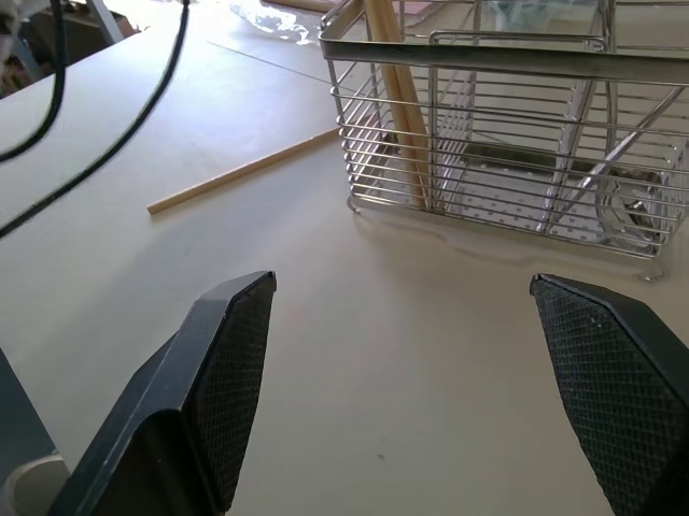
Between the point at x=577, y=321 and the point at x=81, y=307, the object deeper in the scene is the point at x=81, y=307.
distance from the point at x=54, y=291 to the point at x=167, y=349 is roughly 0.343 meters
The point at x=291, y=85 and the point at x=240, y=377 differ in depth, and the closer of them is the point at x=240, y=377.
The picture puts the point at x=54, y=291 at a depth of 0.341 meters.
The camera sees the point at x=54, y=402 at a depth of 0.276 meters.
The point at x=167, y=349 is at a depth of 0.065 meters.
